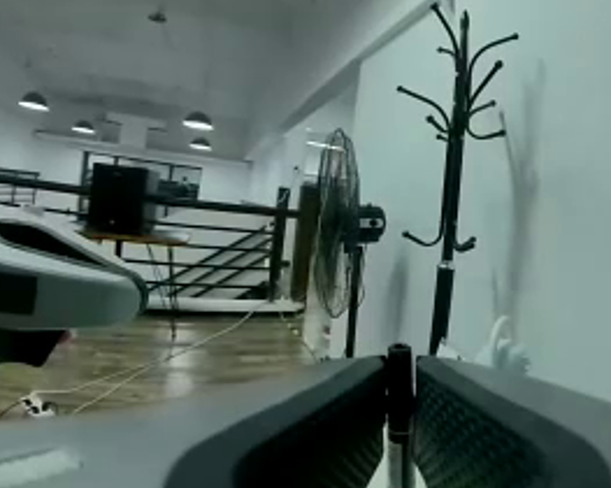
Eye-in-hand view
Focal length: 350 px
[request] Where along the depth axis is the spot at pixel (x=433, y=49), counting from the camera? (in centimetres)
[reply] 134.4
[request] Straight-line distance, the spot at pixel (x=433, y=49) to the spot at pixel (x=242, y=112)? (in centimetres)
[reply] 428.8
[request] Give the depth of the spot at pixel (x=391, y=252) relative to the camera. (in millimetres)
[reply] 1595
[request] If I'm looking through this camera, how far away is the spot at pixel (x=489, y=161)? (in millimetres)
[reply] 998
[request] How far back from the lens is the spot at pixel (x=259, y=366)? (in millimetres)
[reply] 2410
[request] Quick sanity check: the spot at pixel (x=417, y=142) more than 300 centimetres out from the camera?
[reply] No
